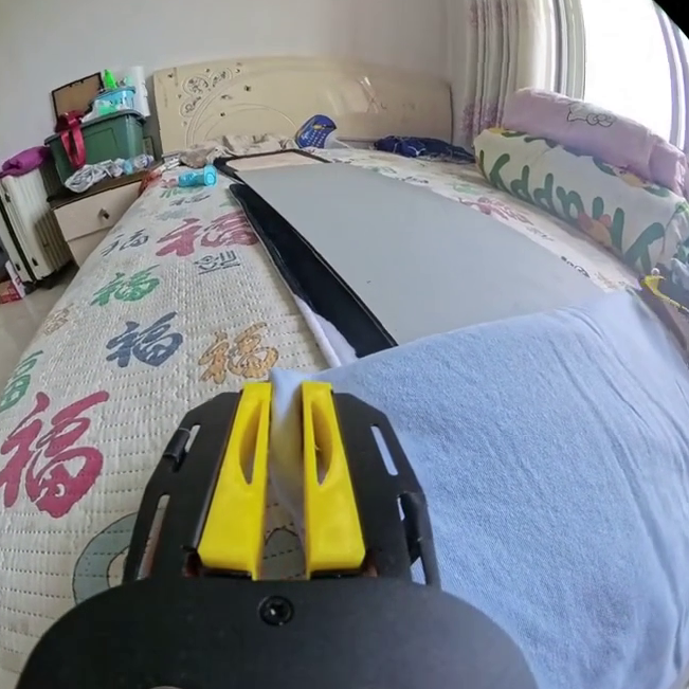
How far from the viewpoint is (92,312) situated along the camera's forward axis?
1.068 ft

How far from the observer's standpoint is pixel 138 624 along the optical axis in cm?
2.9

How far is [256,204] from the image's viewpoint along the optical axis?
0.666m

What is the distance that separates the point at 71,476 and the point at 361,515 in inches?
9.38

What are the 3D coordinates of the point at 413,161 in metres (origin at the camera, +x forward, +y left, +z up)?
(1.706, -0.477, 1.156)

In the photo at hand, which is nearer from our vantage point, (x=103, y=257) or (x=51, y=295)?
(x=103, y=257)

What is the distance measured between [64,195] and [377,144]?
220.6 centimetres

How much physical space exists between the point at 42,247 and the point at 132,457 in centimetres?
231.1

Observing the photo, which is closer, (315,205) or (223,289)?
(223,289)

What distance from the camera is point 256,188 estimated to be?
32.16 inches

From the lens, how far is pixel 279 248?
17.67 inches

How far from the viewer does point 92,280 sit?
0.408 metres

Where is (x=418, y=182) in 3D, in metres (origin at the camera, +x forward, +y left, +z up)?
(1.073, -0.308, 0.628)

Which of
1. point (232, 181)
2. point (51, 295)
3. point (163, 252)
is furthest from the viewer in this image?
point (51, 295)

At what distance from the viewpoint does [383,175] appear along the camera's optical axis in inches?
43.88

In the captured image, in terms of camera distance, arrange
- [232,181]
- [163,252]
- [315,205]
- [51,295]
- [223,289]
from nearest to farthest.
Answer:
1. [223,289]
2. [163,252]
3. [315,205]
4. [232,181]
5. [51,295]

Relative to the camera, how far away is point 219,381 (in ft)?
0.794

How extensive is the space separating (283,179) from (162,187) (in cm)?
55.6

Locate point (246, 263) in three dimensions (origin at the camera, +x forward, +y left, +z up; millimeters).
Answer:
(420, 143, 125)

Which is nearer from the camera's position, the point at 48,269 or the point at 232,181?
the point at 232,181

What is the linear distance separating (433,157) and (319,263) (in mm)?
2117

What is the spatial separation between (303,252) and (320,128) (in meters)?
2.116

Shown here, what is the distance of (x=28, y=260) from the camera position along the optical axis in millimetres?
1252
